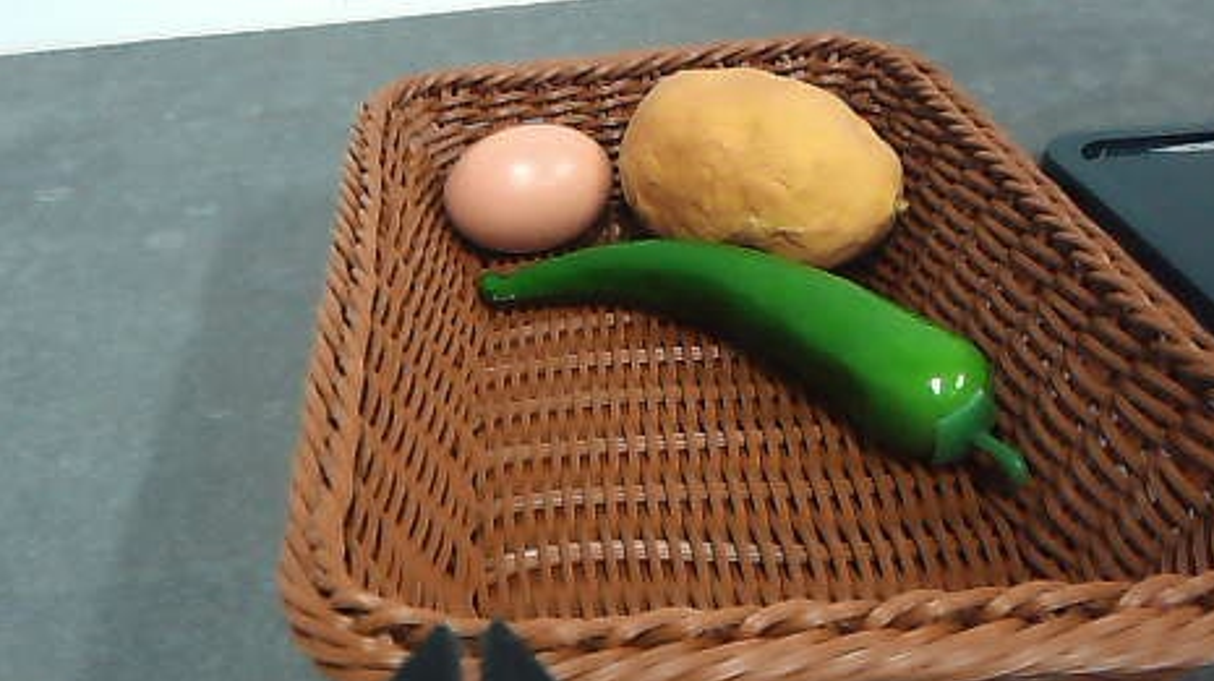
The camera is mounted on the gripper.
sensor-to-green pepper distance: 13 inches
the wicker basket depth estimate: 10 inches
the pale pink egg-like fruit at (x=531, y=186) width: 2 inches
the orange round fruit at (x=763, y=165) distance from the wicker basket at (x=398, y=528): 7 inches
